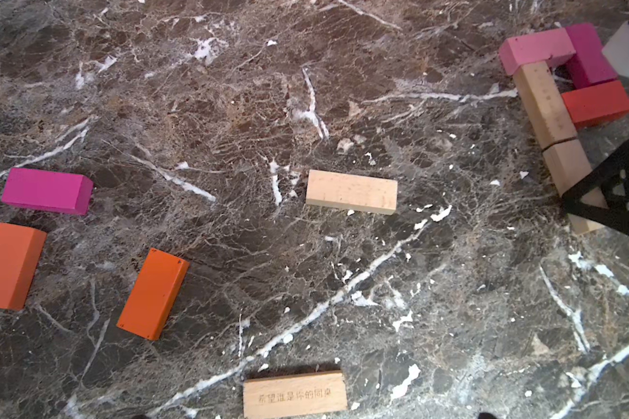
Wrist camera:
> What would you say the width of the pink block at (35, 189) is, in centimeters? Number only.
3.0
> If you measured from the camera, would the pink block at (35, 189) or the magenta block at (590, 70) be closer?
pink block
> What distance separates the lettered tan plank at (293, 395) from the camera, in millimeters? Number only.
236
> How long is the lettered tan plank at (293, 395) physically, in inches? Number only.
2.9
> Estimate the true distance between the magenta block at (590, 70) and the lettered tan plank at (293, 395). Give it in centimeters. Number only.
38.0
